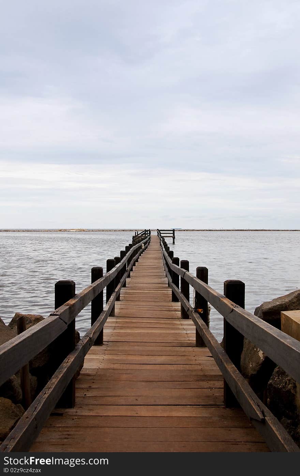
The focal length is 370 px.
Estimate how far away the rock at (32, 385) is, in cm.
430.1
